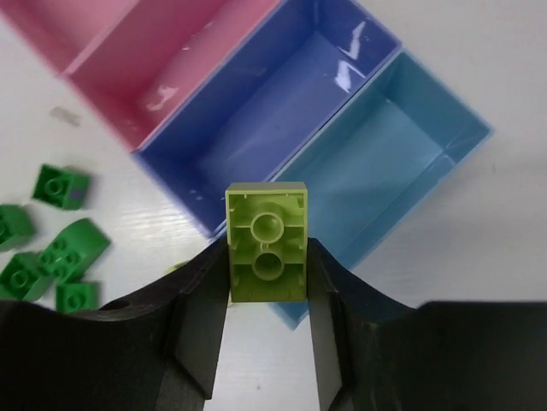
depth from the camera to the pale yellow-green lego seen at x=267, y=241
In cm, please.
About 13.2cm.

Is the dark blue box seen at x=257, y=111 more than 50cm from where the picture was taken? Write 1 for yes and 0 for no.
0

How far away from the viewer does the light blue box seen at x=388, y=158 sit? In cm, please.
About 26.4cm.

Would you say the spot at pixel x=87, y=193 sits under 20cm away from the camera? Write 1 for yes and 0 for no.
0

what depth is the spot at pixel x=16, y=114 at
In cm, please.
About 30.3cm.

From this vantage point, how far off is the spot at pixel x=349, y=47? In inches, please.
About 9.9in.

